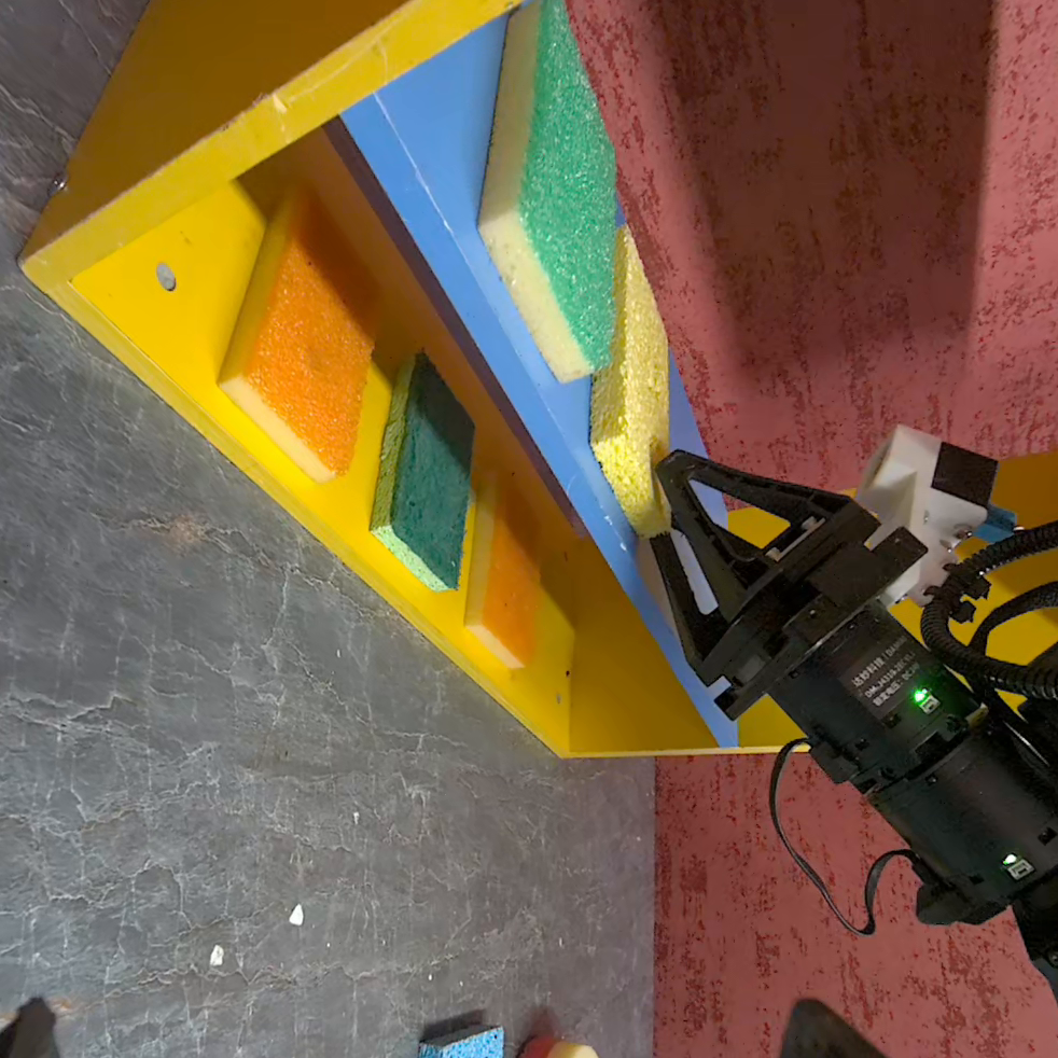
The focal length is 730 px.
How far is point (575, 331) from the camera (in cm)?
25.9
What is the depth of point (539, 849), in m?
0.573
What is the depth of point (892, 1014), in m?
0.724
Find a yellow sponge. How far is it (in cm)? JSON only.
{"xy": [634, 386], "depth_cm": 32.3}
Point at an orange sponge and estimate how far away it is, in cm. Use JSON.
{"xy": [504, 588], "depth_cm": 49.4}
